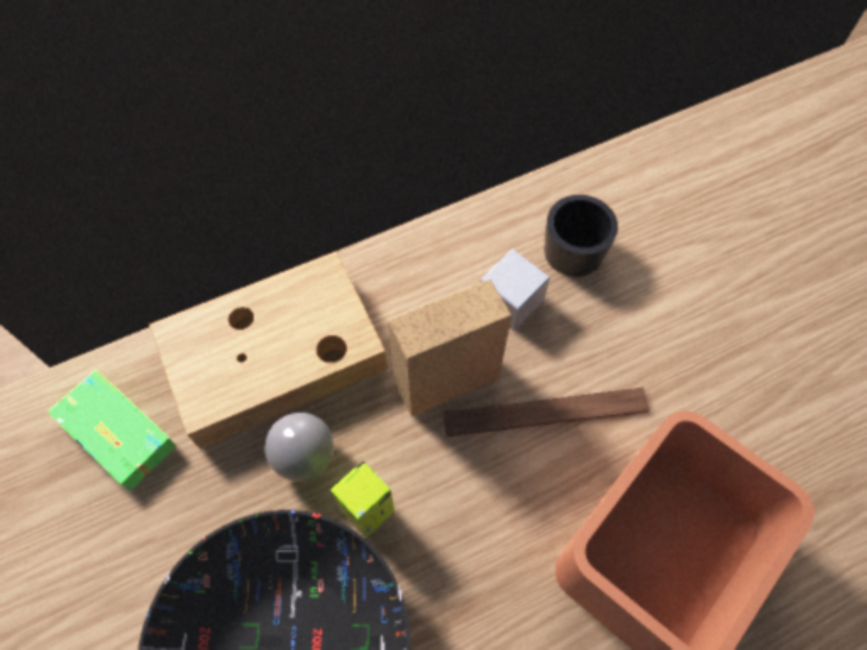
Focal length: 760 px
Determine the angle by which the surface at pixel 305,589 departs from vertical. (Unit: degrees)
approximately 90°
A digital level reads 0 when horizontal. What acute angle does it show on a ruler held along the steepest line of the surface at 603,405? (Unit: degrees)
approximately 1°
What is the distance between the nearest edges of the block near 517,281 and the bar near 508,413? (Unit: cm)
approximately 5.0 centimetres
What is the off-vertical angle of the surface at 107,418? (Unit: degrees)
approximately 90°
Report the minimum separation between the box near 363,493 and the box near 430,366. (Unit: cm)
approximately 4.9 centimetres
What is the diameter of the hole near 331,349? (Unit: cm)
approximately 1.9 centimetres
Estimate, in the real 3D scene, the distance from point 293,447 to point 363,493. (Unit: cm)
approximately 5.2 centimetres
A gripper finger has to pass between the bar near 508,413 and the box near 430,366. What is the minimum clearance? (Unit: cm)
approximately 0.6 centimetres
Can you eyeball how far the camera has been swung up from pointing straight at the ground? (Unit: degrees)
approximately 26°
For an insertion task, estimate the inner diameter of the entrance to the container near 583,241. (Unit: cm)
approximately 3.8 centimetres
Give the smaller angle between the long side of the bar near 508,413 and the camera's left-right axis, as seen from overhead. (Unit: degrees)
approximately 7°
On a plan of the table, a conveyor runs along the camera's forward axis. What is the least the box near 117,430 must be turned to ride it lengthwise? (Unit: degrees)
approximately 50°
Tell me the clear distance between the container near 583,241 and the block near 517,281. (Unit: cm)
approximately 2.1 centimetres
